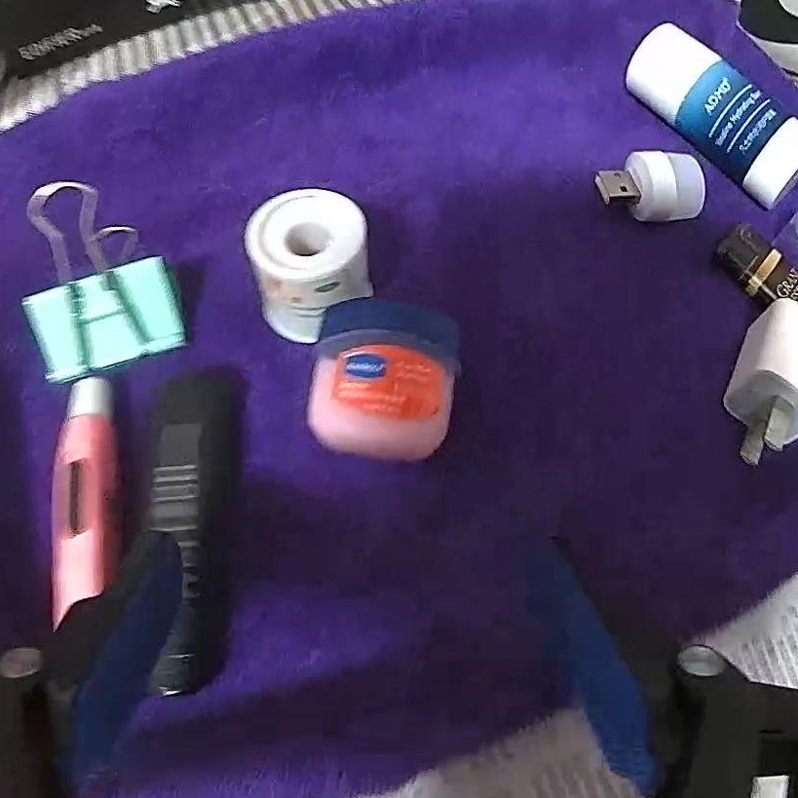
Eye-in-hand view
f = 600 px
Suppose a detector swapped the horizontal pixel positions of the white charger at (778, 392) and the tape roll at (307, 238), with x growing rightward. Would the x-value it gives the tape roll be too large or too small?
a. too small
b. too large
b. too large

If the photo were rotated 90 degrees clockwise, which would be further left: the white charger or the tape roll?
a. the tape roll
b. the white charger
b. the white charger

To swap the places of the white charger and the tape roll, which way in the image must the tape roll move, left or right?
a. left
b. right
b. right

